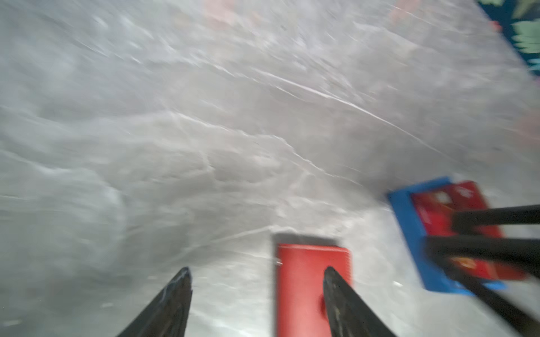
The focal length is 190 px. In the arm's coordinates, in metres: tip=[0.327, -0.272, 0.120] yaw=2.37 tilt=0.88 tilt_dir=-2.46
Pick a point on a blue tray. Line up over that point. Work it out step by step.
Blue tray: pixel (436, 281)
Going straight down, the gripper lands at: (249, 264)
Offset right in the picture ≈ 0.196 m
Offset up in the picture ≈ -0.018 m
Picture right, in the arm's axes = (cos(yaw), sin(yaw)) = (cos(2.37), sin(2.37)) = (-0.717, 0.697)
Picture up, in the arm's axes = (-sin(yaw), cos(yaw)) = (-0.697, -0.717)
Move = offset right * picture right + offset up * picture up = 0.196 * (-0.717, 0.697) + (-0.018) * (-0.697, -0.717) = (-0.128, 0.150) m
New position = tip + move = (0.327, -0.272) + (-0.128, 0.150) = (0.199, -0.122) m
Length of the move = sqrt((-0.128)^2 + 0.150^2) = 0.197 m
Lined up already (within 0.02 m)? 0.197 >= 0.02, so no
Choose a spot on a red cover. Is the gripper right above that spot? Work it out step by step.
Red cover: pixel (302, 320)
Going straight down, the gripper lands at: (249, 264)
Offset right in the picture ≈ 0.051 m
Offset up in the picture ≈ -0.045 m
Picture right, in the arm's axes = (cos(yaw), sin(yaw)) = (cos(2.37), sin(2.37)) = (-0.717, 0.697)
Picture up, in the arm's axes = (-sin(yaw), cos(yaw)) = (-0.697, -0.717)
Move = offset right * picture right + offset up * picture up = 0.051 * (-0.717, 0.697) + (-0.045) * (-0.697, -0.717) = (-0.005, 0.068) m
New position = tip + move = (0.327, -0.272) + (-0.005, 0.068) = (0.322, -0.204) m
Length of the move = sqrt((-0.005)^2 + 0.068^2) = 0.068 m
Lined up (within 0.02 m)? 0.068 >= 0.02, so no
